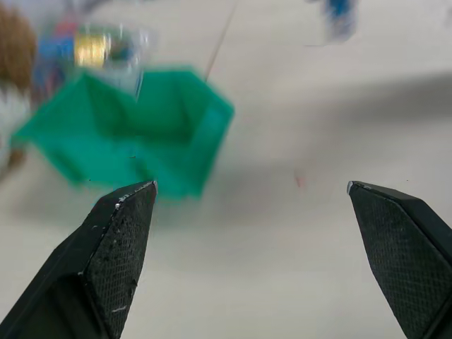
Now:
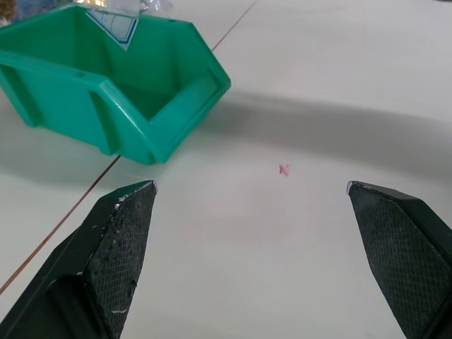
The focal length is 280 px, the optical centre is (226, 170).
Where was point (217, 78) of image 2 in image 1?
[222, 110]
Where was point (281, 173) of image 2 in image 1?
[298, 185]
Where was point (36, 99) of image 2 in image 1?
[77, 169]
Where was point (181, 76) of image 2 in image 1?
[190, 116]
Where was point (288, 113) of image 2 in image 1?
[292, 124]
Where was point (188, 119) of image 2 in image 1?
[208, 156]
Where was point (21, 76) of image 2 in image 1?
[62, 154]
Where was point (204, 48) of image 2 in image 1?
[206, 89]
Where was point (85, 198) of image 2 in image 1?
hidden
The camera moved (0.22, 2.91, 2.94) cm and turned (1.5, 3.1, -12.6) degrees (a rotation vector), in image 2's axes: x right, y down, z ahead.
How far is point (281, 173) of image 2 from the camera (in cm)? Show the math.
Same point in image 1: (298, 185)
Lens distortion: small
Without the rotation = (298, 185) rotated by (-1.5, -3.1, 12.6) degrees = (277, 206)
Disparity in y = 206 - 173 = 33 px
Pixels from centre = 206 - 170 = 36 px
Depth = (focal length · move down - pixels from centre · move ahead) / disparity = (280 · 2.91 - 36 · 2.94) / 33 = (814.8 - 105.84) / 33 = 708.96 / 33 = 21.5 cm
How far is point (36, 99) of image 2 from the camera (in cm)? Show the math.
Same point in image 1: (77, 169)
Lens distortion: small
Without the rotation = (77, 169) rotated by (-1.5, -3.1, 12.6) degrees = (60, 141)
Disparity in y = 141 - 99 = 42 px
Pixels from centre = 141 - 170 = -29 px
Depth = (focal length · move down - pixels from centre · move ahead) / disparity = (280 · 2.91 - (-29) · 2.94) / 42 = (814.8 - (-85.26)) / 42 = 900.06 / 42 = 21.4 cm
